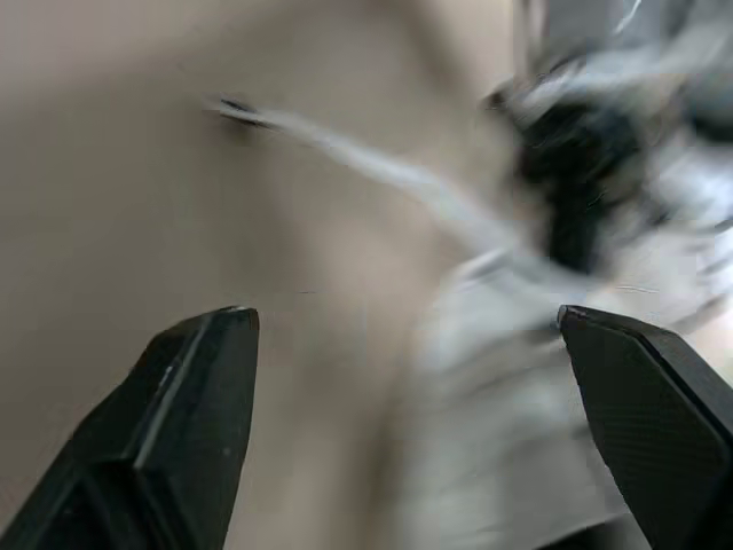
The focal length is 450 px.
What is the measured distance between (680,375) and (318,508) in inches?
3.15

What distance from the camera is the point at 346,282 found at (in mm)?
152

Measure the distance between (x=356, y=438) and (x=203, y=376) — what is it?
0.238 ft

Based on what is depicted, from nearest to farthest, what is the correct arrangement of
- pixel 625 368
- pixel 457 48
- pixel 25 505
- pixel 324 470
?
pixel 25 505
pixel 625 368
pixel 324 470
pixel 457 48

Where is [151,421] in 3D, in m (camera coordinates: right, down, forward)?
(-0.027, 0.018, 0.057)

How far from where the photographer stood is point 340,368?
5.29 inches

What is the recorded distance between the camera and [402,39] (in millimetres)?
249

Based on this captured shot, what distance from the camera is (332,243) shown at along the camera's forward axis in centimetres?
15.4

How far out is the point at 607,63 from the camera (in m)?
0.19

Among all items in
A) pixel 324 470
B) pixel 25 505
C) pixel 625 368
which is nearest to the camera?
pixel 25 505

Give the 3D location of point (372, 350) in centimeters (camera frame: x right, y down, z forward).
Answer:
(0.2, 2.4, 14.8)

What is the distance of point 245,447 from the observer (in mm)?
84

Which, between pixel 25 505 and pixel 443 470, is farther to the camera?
pixel 443 470

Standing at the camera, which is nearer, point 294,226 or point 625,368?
point 625,368

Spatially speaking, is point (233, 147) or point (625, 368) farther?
point (233, 147)

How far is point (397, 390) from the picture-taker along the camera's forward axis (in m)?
0.15

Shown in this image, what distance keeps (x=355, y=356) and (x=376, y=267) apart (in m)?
0.04

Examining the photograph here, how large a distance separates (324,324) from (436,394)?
50 millimetres

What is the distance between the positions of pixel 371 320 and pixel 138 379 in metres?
0.10

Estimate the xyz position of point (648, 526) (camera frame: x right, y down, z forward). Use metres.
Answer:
(0.043, 0.038, 0.068)

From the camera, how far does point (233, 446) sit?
3.02 inches

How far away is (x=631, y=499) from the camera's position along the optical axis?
2.86 inches

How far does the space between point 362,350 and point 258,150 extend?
7.2 cm
